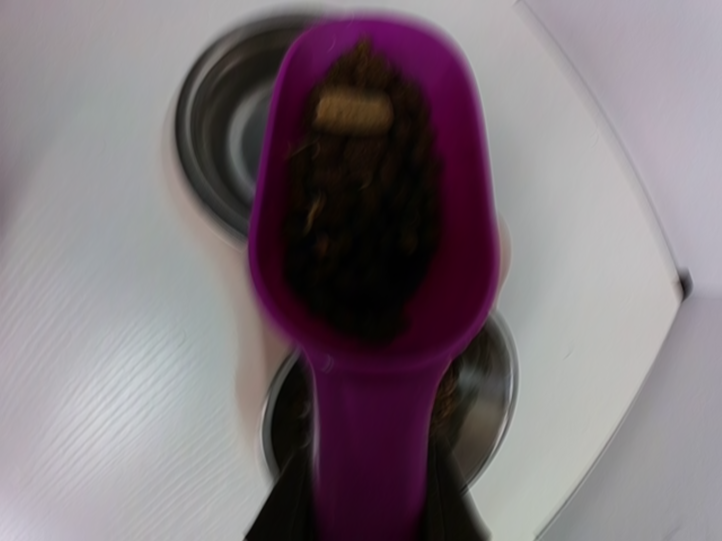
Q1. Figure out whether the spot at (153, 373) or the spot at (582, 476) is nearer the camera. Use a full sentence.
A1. Out of the spot at (582, 476) and the spot at (153, 373), closest to the camera is the spot at (153, 373).

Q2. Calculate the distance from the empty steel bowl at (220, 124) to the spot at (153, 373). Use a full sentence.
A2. The distance from the empty steel bowl at (220, 124) to the spot at (153, 373) is 0.144 m.

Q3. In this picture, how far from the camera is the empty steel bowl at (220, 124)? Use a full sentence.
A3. The distance between the lens and the empty steel bowl at (220, 124) is 0.177 m.

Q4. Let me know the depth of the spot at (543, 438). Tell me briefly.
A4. The spot at (543, 438) sits 0.289 m from the camera.

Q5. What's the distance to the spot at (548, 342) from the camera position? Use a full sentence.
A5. The image puts the spot at (548, 342) at a depth of 0.288 m.

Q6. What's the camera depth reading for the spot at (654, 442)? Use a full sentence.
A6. The distance from the camera to the spot at (654, 442) is 0.297 m.

